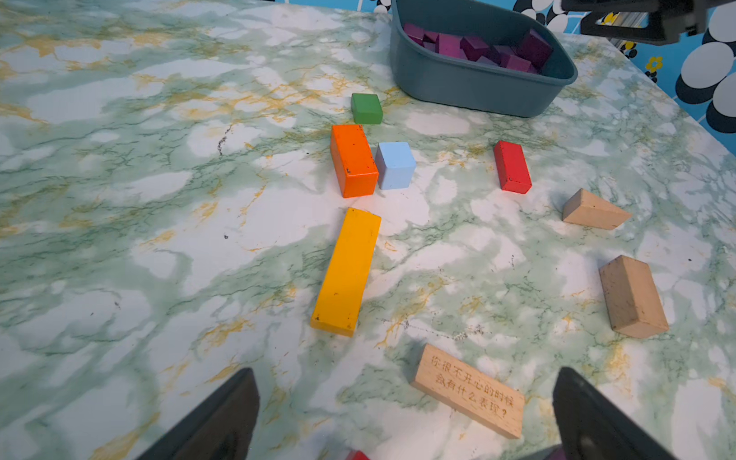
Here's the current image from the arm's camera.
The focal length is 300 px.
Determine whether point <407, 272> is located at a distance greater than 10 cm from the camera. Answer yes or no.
Yes.

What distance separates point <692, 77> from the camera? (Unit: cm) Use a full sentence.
From where the picture was taken, point <692, 77> is about 53.9 cm away.

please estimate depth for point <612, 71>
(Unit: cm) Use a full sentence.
Point <612, 71> appears at a camera distance of 53.9 cm.

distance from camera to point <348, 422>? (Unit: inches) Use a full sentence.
Point <348, 422> appears at a camera distance of 7.8 in.

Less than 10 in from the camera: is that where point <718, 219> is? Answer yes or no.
No.

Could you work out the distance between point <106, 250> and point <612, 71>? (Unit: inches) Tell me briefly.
Straight-line distance, point <106, 250> to point <612, 71>: 31.3 in.

